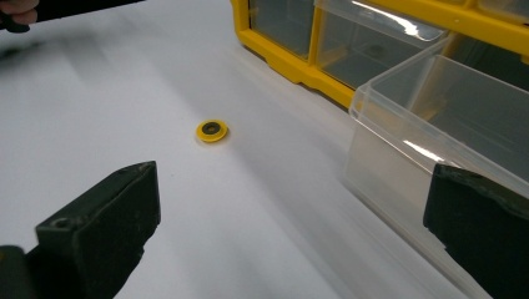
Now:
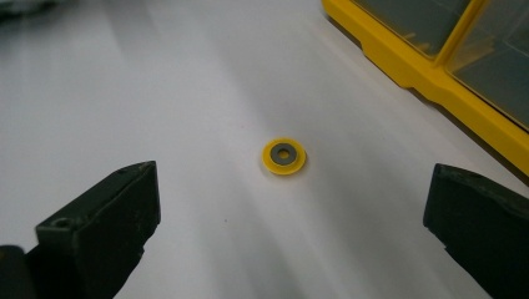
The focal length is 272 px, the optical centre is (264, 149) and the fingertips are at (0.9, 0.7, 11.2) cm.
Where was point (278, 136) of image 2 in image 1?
[207, 119]
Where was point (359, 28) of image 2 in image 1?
[263, 49]
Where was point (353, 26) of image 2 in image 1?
[259, 48]
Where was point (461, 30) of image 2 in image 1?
[315, 38]
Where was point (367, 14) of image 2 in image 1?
[267, 39]
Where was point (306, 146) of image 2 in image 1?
[227, 122]
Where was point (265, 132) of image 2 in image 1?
[198, 119]
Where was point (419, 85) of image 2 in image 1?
[303, 79]
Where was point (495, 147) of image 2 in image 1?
[358, 112]
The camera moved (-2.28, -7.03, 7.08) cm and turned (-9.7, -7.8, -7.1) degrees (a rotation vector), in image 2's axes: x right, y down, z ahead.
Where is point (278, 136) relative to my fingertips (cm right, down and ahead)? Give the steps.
Match in image 1: (207, 119)
Lens distortion: small
Without the rotation = (207, 119) rotated by (9.7, 7.8, 7.1) degrees = (251, 67)
Parallax in y = 67 - 136 = -69 px
Pixels from centre = 67 - 149 = -82 px
Depth = (focal length · move down - pixels from centre · move ahead) / parallax = (272 · (-7.03) - (-82) · 7.08) / (-69) = (-1912.16 - (-580.56)) / (-69) = -1331.6 / (-69) = 19.3 cm
Right of the camera = (x - centre x) · depth / focal length = (278 - 264) · 19.3 / 272 = 1.0 cm
Down from the camera = (y - centre y) · depth / focal length = (136 - 149) · 19.3 / 272 = -0.9 cm
Offset = (right, down, depth) - fingertips = (1.0, -0.9, 19.3) - (0.9, 0.7, 11.2) = (0.1, -1.6, 8.1) cm
Between the fingers? no
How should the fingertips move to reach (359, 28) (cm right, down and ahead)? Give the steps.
Match in image 1: (263, 49)
Lens distortion: small
Without the rotation = (263, 49) rotated by (9.7, 7.8, 7.1) degrees = (318, -6)
Parallax in x = 318 - 359 = -41 px
Pixels from centre = 318 - 264 = 54 px
Depth = (focal length · move right - pixels from centre · move ahead) / parallax = (272 · (-2.28) - 54 · 7.08) / (-41) = (-620.16 - 382.32) / (-41) = -1002.48 / (-41) = 24.5 cm
Right of the camera ≈ 8.7 cm
Down from the camera ≈ -11.0 cm
Offset = (right, down, depth) - fingertips = (8.7, -11.0, 24.5) - (0.9, 0.7, 11.2) = (7.8, -11.7, 13.3) cm
Between the fingers? no
